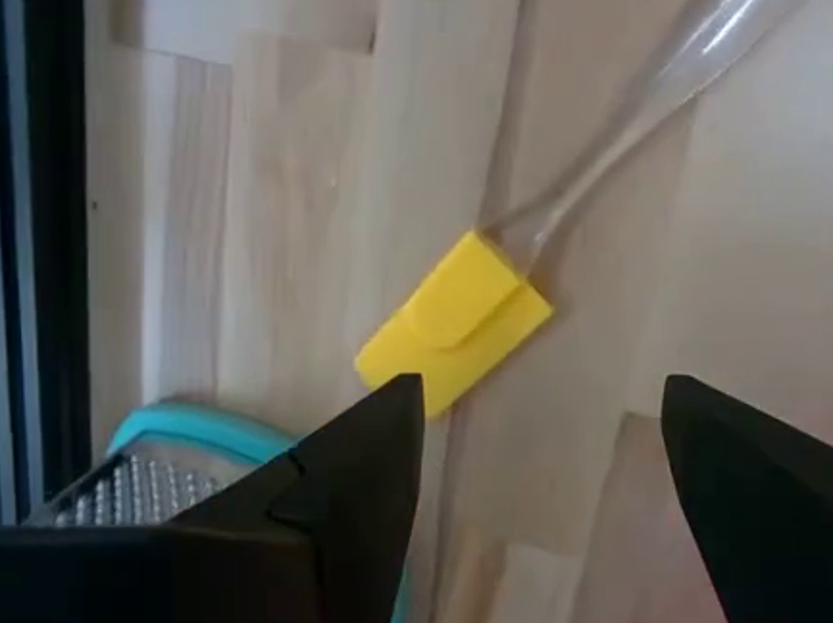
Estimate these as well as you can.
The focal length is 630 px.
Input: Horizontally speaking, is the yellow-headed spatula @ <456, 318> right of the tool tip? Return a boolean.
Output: False
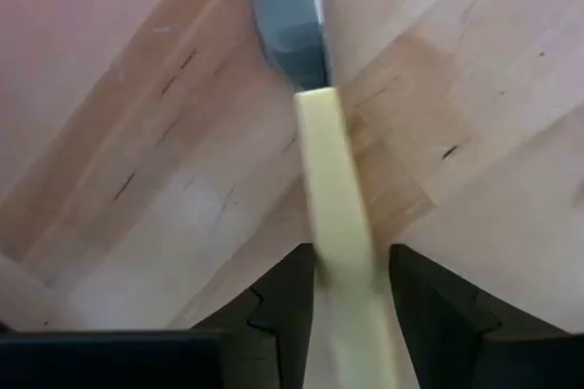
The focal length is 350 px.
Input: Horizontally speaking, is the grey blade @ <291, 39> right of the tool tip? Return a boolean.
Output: False
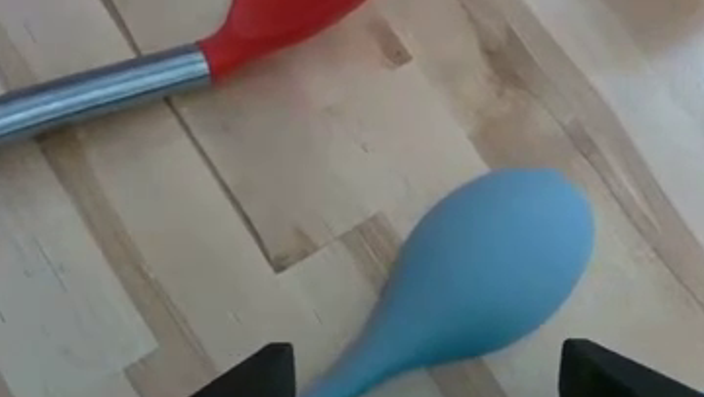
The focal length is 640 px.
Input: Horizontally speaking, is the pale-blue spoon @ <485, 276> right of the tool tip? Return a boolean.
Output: True
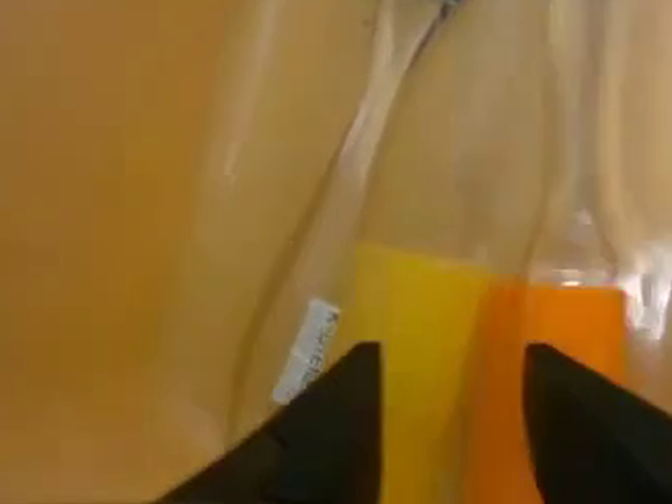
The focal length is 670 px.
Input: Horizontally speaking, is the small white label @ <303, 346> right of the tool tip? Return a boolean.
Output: False
